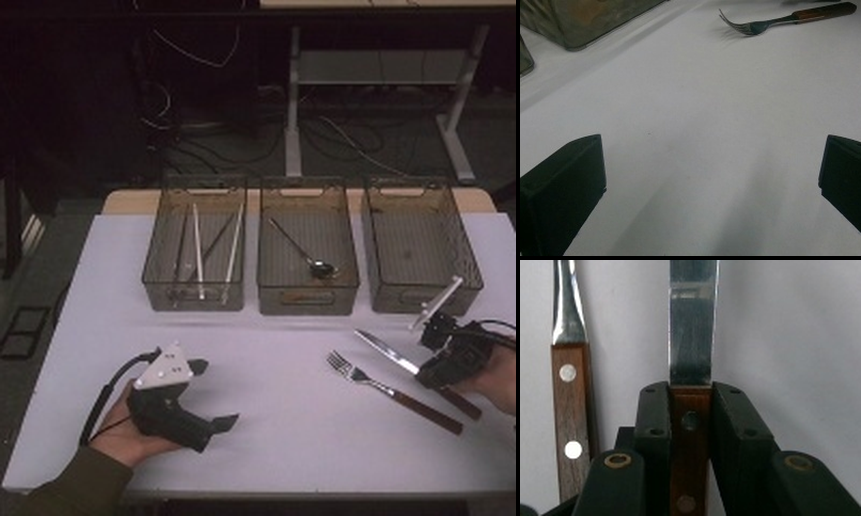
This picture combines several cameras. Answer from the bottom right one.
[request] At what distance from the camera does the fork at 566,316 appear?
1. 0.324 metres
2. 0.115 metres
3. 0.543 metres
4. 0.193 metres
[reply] 2
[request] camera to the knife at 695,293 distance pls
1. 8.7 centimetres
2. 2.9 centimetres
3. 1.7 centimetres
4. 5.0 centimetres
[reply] 1
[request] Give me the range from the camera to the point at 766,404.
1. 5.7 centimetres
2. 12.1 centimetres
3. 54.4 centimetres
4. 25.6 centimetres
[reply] 2
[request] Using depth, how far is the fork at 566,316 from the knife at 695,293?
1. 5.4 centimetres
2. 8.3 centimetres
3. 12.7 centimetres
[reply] 1
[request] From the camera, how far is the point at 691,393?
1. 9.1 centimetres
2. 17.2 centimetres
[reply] 1
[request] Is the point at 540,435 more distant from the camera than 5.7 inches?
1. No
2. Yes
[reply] 1
